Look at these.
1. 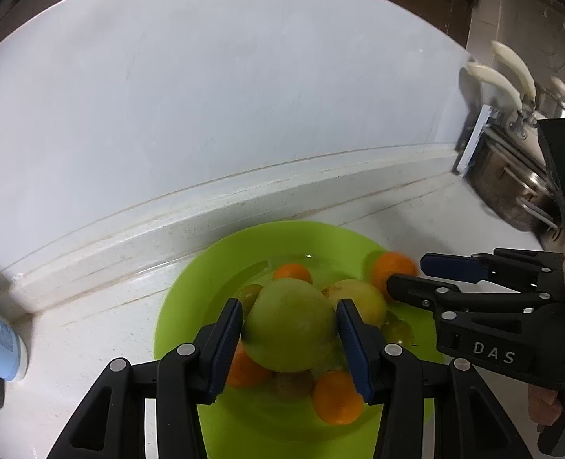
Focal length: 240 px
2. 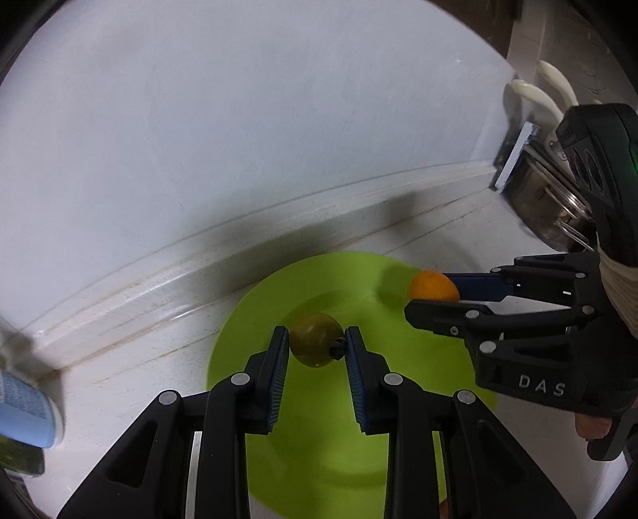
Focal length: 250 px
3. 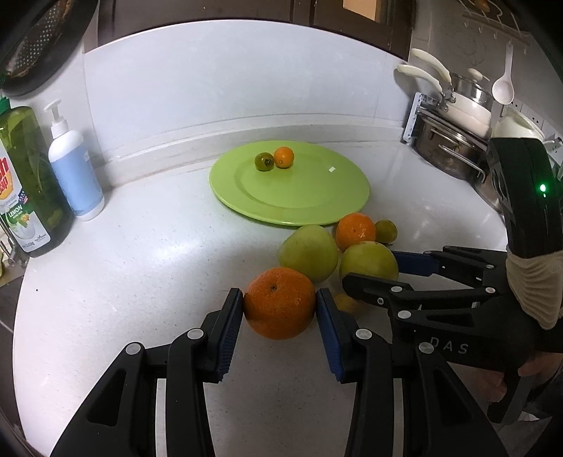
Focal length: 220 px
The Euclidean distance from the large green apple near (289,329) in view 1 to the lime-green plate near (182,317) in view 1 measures 10.4 cm.
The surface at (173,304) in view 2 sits 17.5 cm from the camera.
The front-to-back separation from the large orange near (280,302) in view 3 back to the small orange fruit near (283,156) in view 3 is 20.0 cm.
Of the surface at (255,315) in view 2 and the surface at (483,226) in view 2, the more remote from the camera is the surface at (483,226) in view 2.
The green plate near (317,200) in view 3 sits 27.0 cm from the camera.
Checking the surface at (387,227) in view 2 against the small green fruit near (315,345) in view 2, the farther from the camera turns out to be the surface at (387,227) in view 2.
